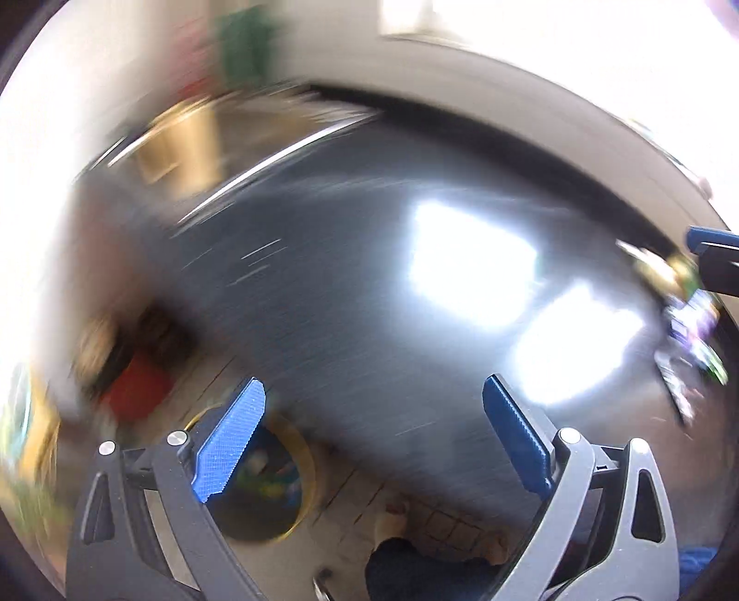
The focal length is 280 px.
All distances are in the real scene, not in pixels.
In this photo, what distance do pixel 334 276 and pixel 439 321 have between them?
91mm

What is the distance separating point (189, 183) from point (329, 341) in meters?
0.530

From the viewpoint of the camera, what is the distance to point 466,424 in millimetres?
168

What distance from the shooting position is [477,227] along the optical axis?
0.280 meters

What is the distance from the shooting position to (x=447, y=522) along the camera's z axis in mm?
671

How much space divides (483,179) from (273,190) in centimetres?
27.5

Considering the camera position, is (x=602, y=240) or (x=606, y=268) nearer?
(x=606, y=268)

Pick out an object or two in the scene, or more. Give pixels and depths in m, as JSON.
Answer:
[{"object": "black countertop", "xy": [360, 296], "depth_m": 0.219}, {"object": "red box", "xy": [139, 384], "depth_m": 0.686}]

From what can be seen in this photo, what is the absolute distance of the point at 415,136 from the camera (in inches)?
16.09

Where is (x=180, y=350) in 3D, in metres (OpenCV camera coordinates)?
(-0.693, 0.182, 0.859)

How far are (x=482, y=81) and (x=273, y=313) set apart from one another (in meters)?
0.491

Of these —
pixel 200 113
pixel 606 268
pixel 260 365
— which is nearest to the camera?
pixel 260 365

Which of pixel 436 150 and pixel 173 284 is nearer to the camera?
pixel 173 284

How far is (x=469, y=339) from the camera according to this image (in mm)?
204

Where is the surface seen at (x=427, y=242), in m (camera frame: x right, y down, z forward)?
(0.054, -0.055, 0.260)

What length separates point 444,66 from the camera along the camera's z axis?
363mm

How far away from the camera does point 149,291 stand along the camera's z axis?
2.557ft

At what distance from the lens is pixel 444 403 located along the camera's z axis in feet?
0.577
